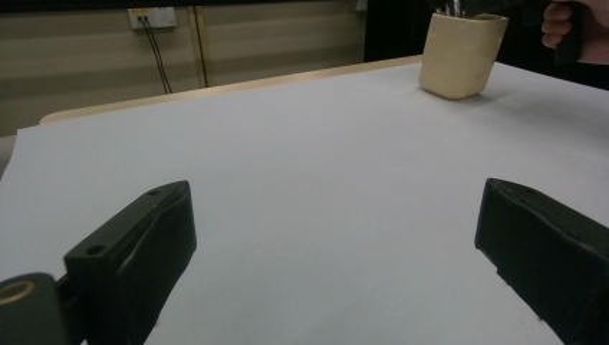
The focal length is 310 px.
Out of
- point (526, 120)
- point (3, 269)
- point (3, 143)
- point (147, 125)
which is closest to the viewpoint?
point (3, 269)

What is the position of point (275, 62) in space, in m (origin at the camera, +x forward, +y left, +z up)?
(1.674, 0.161, 0.594)

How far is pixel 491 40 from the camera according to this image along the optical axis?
419 mm

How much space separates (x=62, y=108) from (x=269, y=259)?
146.7 cm

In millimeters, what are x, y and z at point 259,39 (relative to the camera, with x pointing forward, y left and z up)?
(1570, 231, 674)

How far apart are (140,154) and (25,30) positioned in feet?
4.04

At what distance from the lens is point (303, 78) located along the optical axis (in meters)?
0.59

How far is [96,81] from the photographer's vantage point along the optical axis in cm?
128.3

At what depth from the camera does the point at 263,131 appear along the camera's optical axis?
0.37 m

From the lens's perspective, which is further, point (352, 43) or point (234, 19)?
point (352, 43)

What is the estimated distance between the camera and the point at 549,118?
0.42 m

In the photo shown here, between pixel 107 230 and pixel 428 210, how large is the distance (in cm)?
24.3

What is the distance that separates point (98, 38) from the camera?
121.5cm

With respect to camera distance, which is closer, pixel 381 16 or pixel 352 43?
pixel 381 16

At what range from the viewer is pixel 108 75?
1292 mm

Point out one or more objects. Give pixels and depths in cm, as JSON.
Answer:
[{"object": "cup", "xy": [458, 58], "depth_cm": 42.5}]

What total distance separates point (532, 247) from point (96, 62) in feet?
5.08

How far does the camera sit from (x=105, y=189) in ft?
0.91
